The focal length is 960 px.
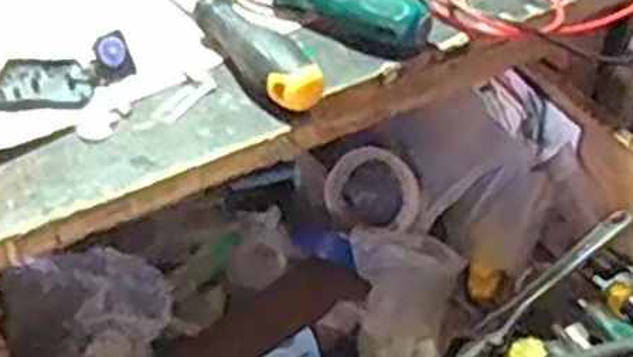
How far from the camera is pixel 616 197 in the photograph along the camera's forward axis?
0.609 meters

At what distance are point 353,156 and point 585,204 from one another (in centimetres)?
14.9

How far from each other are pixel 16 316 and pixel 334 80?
0.225 meters

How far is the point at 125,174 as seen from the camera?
0.445m

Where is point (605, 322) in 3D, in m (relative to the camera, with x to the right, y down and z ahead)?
(0.169, 0.084, 0.578)

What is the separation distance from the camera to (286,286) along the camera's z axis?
613 millimetres

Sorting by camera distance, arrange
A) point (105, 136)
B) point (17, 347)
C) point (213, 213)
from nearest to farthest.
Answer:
point (105, 136) → point (17, 347) → point (213, 213)

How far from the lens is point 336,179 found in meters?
0.631

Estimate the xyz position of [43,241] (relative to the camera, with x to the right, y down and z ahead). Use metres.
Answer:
(-0.123, 0.028, 0.426)

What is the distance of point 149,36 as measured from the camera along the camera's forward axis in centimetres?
52.4

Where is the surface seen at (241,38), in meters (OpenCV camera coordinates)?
(-0.039, -0.072, 0.492)

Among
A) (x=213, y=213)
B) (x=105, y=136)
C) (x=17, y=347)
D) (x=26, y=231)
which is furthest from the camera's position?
(x=213, y=213)

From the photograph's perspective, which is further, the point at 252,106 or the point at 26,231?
the point at 252,106

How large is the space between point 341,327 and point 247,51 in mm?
187

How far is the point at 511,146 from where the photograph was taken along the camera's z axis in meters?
0.621

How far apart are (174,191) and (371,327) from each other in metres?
0.182

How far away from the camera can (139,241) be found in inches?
23.13

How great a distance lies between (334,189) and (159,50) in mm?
169

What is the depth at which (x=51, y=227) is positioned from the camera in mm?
427

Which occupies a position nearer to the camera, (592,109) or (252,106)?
(252,106)

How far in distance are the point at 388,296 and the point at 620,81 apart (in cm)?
23.9

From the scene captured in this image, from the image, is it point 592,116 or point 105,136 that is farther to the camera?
point 592,116

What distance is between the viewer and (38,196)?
434 mm
